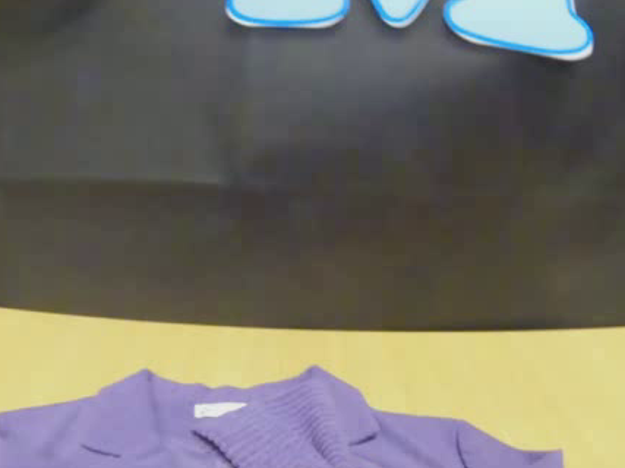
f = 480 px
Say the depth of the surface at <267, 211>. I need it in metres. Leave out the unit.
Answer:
0.50
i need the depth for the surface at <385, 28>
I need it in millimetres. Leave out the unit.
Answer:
413
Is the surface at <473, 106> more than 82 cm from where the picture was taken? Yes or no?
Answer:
No.
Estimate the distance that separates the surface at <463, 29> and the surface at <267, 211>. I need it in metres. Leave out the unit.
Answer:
0.30
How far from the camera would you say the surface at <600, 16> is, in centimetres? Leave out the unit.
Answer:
39
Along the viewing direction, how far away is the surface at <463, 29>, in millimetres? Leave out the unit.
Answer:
407
